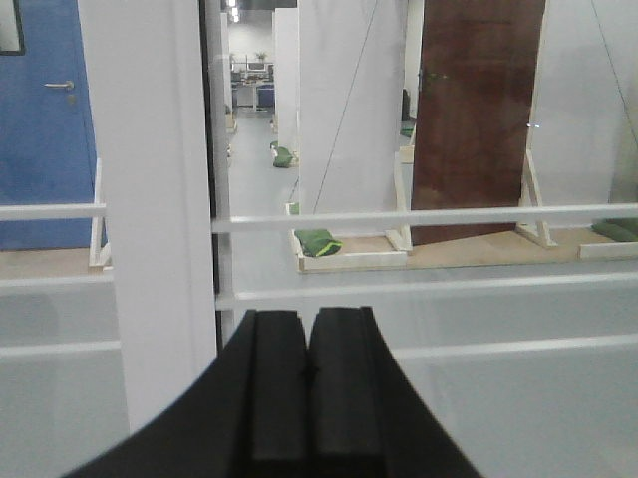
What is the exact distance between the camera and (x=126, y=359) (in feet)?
1.310

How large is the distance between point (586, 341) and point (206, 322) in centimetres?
36.3

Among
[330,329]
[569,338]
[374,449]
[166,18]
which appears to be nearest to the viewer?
[374,449]

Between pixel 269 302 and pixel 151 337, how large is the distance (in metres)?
0.102

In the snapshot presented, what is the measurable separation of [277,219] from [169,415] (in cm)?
33.7

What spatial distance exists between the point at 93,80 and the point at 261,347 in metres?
0.308

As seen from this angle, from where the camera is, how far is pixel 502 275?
1.427 feet

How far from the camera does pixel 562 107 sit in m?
0.410

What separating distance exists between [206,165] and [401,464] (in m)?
0.321

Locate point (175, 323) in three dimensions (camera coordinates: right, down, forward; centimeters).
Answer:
(-11.1, 8.5, 40.2)

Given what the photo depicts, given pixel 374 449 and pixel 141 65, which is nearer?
pixel 374 449

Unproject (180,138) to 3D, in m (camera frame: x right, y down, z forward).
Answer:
(-0.095, -0.059, 0.358)

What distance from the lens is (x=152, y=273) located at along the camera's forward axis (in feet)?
1.265

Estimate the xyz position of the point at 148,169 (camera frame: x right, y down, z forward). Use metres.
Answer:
(-0.121, -0.037, 0.362)

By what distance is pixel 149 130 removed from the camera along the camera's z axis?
355mm

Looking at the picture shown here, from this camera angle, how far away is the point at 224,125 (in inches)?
15.38

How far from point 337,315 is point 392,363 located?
17 millimetres

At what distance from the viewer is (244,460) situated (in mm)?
72

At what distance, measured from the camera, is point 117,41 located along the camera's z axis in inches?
13.20

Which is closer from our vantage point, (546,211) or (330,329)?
(330,329)

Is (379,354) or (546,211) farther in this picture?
(546,211)

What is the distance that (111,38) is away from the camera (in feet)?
1.096

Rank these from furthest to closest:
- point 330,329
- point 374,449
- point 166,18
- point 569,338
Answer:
point 569,338
point 166,18
point 330,329
point 374,449
